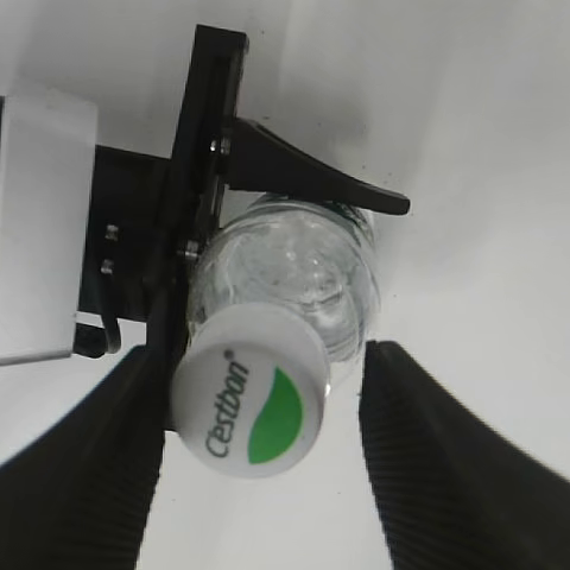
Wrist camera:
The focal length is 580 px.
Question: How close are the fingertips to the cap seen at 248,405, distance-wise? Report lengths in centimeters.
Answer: 1.9 cm

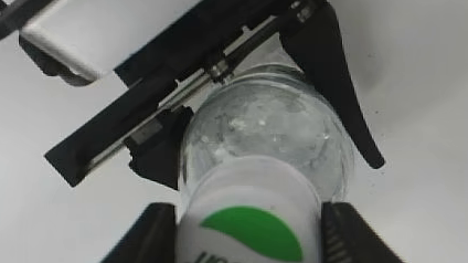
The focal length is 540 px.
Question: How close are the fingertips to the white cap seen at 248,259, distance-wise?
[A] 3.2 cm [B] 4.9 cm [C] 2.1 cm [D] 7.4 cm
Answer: [C] 2.1 cm

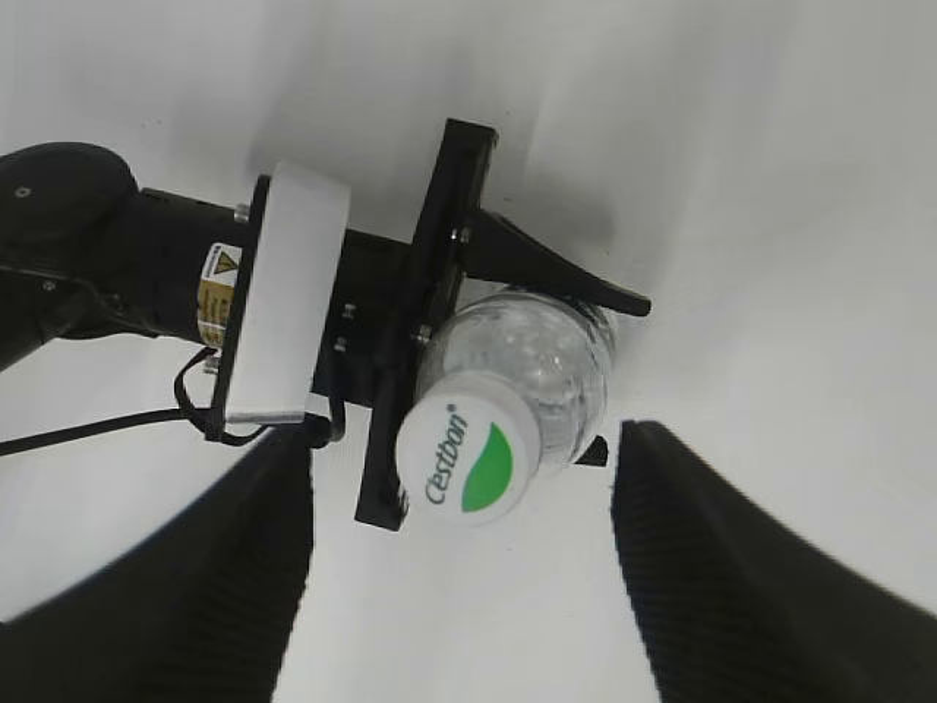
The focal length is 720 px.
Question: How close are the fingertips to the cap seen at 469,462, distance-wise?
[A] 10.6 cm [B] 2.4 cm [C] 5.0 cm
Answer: [B] 2.4 cm

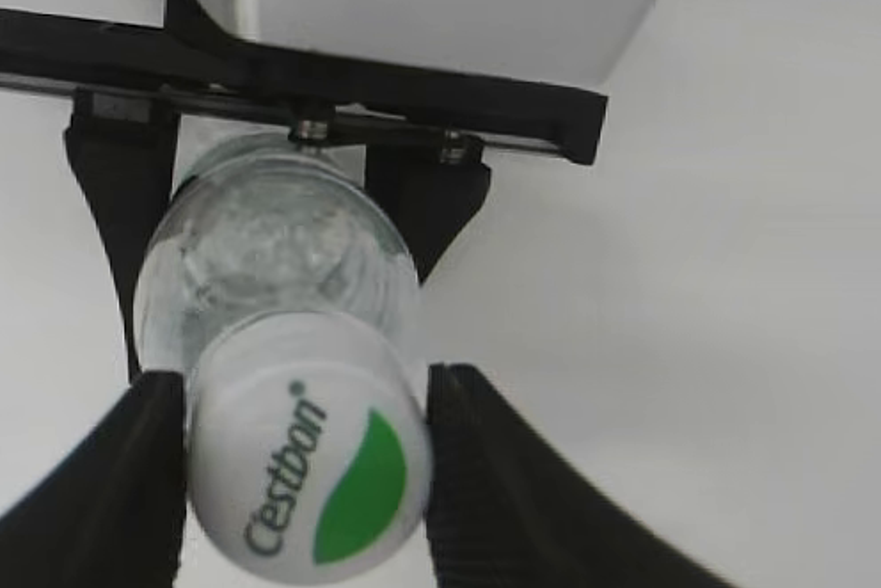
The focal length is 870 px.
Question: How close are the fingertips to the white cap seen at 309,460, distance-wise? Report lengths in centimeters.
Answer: 2.3 cm

